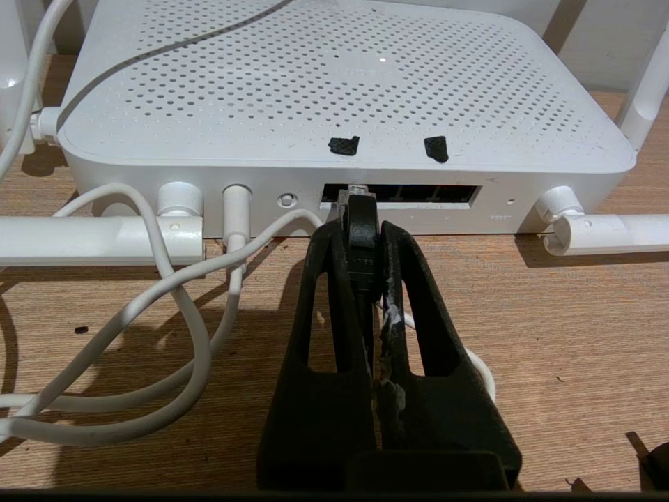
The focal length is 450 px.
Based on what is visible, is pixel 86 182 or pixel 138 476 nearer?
pixel 138 476

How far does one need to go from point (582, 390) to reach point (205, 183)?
134mm

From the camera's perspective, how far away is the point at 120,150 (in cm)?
12.8

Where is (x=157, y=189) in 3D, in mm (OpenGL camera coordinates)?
(-53, 18, -134)

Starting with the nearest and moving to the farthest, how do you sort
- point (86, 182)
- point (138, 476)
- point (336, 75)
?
point (138, 476)
point (86, 182)
point (336, 75)

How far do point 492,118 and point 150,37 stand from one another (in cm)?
12.7

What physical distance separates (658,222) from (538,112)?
0.057 m

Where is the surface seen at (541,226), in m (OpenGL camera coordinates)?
(0.080, 0.009, -0.179)

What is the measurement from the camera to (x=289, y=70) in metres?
0.163

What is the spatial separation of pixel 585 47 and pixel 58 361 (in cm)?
31.0

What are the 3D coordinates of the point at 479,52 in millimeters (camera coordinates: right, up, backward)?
(61, 84, -195)

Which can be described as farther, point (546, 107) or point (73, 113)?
point (546, 107)

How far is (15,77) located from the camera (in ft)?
0.434

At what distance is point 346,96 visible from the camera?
0.519 ft

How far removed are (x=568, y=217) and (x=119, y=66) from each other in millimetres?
158

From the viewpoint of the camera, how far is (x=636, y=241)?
15.6 centimetres

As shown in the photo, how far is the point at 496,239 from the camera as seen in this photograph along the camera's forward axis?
7.01 inches

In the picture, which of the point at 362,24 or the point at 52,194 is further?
the point at 362,24

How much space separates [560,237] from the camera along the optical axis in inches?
6.20

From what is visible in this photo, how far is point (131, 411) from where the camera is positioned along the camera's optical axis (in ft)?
0.381

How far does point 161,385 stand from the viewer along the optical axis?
0.113m

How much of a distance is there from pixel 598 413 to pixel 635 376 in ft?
0.074

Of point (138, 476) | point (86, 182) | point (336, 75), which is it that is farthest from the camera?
point (336, 75)
